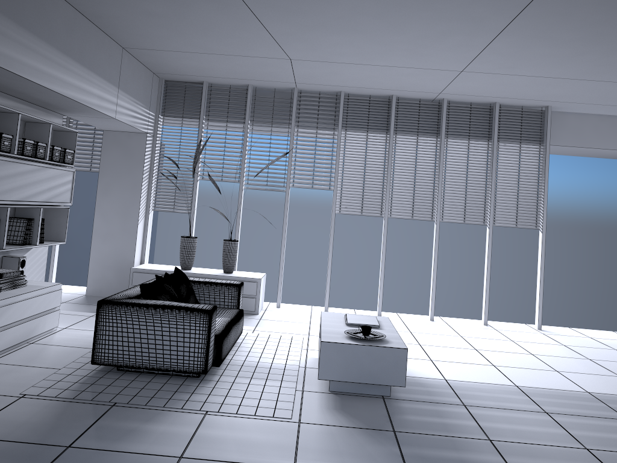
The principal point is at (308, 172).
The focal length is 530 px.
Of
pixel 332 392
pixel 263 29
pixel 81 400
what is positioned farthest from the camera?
pixel 263 29

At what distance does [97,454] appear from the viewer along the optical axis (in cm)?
277

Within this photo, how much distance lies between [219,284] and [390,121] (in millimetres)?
3478

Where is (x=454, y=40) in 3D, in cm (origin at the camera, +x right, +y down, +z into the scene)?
(138, -125, 502)

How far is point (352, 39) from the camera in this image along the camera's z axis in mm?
5220

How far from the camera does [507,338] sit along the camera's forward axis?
6.43 meters

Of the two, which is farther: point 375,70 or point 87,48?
point 375,70

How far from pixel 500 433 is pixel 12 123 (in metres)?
4.63

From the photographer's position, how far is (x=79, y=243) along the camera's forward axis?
15183mm

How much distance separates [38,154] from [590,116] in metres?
7.16

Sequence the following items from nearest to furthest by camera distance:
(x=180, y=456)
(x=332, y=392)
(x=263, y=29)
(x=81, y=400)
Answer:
(x=180, y=456) → (x=81, y=400) → (x=332, y=392) → (x=263, y=29)

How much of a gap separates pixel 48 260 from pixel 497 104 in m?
12.0

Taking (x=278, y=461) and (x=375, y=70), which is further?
(x=375, y=70)

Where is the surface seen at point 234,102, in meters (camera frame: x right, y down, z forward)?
(-1.05, -1.00, 7.58)

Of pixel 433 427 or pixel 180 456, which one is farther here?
pixel 433 427

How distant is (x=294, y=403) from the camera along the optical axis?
3714 millimetres

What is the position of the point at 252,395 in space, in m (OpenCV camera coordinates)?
(-0.40, 1.60, 3.81)

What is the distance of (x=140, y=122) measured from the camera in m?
6.91

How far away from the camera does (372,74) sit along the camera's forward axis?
6.45 meters

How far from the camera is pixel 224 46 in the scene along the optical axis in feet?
18.9

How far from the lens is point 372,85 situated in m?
7.02

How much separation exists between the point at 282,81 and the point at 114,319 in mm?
4092

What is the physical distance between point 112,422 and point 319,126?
16.6ft
